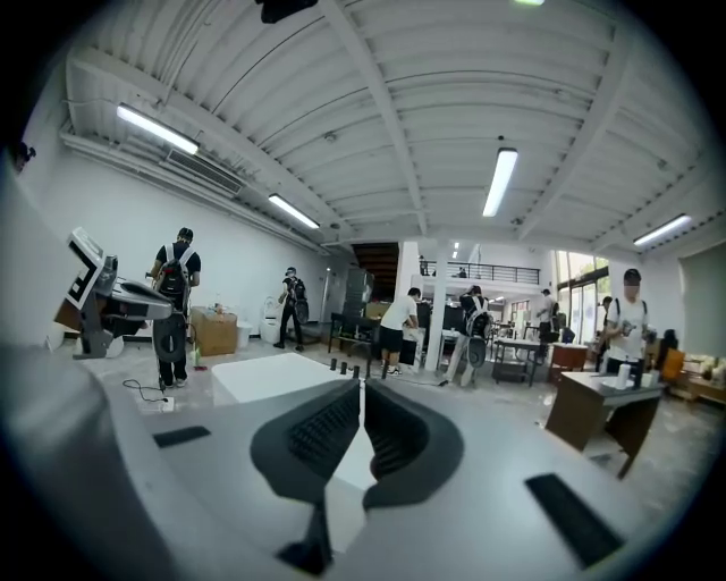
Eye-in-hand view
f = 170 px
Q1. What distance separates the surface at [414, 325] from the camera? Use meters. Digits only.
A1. 2.78

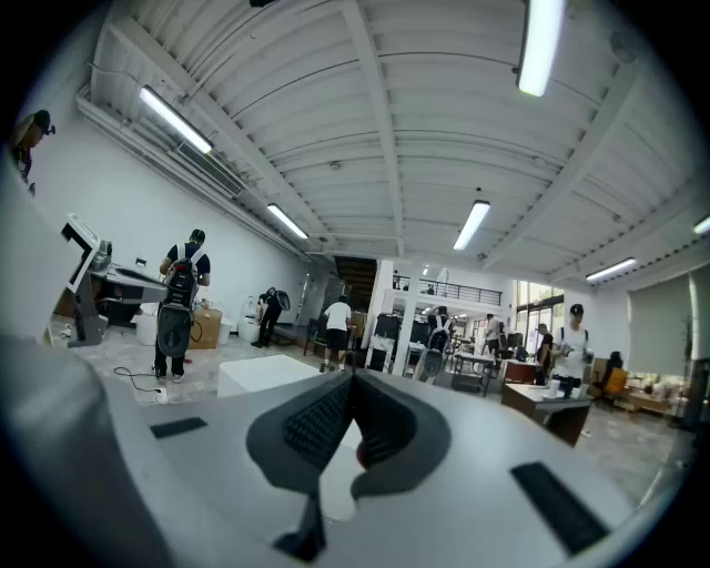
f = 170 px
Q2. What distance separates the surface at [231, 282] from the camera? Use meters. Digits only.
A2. 3.26

